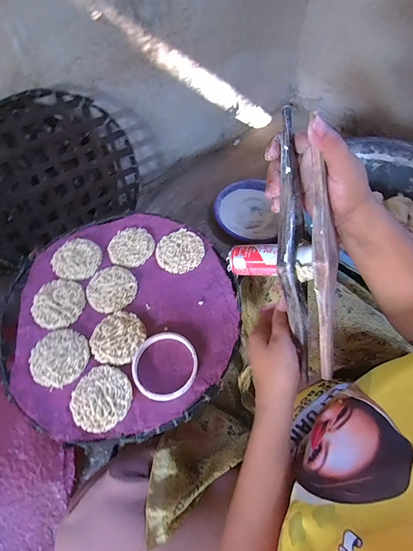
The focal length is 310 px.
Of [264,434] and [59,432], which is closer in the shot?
[264,434]

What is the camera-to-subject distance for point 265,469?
0.293 meters

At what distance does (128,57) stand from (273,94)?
2.052 ft

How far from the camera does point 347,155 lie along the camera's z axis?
0.265 meters

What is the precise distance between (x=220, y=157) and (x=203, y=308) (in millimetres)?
640

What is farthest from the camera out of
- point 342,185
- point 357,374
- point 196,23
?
point 196,23

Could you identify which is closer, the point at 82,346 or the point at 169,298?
the point at 82,346

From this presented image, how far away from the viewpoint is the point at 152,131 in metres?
0.752

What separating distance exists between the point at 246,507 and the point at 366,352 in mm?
255

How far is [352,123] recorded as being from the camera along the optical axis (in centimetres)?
98.1

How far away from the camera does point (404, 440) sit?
0.235 metres

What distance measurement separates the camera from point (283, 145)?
0.282 metres

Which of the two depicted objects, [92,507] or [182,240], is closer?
[92,507]

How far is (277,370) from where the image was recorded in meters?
0.322

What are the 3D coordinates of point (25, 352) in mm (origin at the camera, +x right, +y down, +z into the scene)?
(-255, 108, 433)

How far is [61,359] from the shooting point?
0.420 m

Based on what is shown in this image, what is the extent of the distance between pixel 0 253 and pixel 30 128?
0.248 m

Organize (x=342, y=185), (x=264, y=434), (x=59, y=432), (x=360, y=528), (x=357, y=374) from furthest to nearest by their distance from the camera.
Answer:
(x=357, y=374) → (x=59, y=432) → (x=264, y=434) → (x=342, y=185) → (x=360, y=528)

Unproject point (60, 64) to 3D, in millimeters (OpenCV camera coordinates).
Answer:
(-251, -364, 530)

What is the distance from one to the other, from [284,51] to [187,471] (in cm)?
108.0

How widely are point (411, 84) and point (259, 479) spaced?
97.5 centimetres

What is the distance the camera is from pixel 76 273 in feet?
1.625

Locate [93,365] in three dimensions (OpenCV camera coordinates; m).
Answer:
(-0.156, 0.124, 0.423)
